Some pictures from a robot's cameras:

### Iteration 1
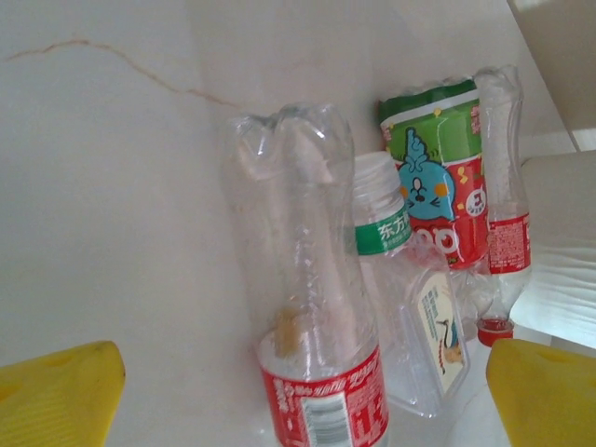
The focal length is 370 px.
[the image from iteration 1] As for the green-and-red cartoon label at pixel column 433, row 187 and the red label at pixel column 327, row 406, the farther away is the green-and-red cartoon label.

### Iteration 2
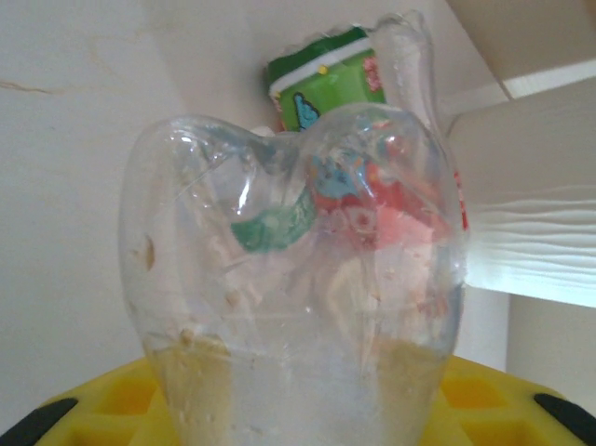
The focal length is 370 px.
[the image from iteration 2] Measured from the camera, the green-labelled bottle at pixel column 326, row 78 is 17.9cm away.
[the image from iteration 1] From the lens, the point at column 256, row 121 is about 15.8cm away.

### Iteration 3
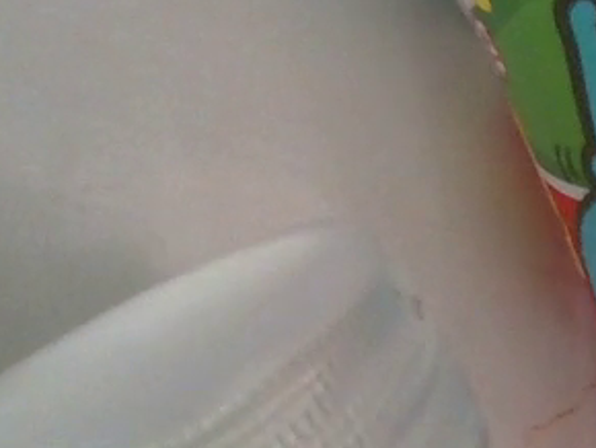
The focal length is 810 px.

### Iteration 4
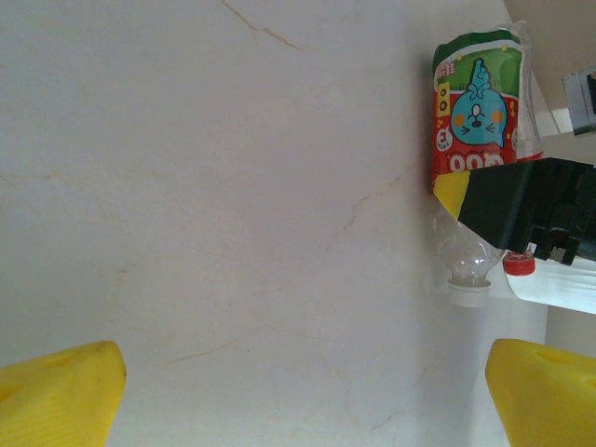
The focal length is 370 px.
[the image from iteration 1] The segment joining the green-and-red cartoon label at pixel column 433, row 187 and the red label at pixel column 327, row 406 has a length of 14.4cm.
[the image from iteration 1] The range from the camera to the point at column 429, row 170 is 22.7cm.
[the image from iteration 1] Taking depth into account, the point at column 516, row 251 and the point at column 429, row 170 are 12.7cm apart.
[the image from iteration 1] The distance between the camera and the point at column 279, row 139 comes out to 15.2cm.
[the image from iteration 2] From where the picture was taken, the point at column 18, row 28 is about 13.3cm away.
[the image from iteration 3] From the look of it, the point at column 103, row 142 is 9.5cm from the camera.
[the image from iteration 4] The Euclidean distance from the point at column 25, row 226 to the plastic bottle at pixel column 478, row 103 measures 26.5cm.
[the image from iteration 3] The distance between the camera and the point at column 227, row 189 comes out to 10.1cm.
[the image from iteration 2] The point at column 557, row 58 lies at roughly 50.0cm from the camera.
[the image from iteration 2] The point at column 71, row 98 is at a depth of 14.5cm.
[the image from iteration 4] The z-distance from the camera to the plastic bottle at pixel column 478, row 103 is 25.1cm.
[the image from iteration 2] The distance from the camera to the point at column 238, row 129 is 20.0cm.
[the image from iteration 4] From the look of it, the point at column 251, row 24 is 18.1cm from the camera.
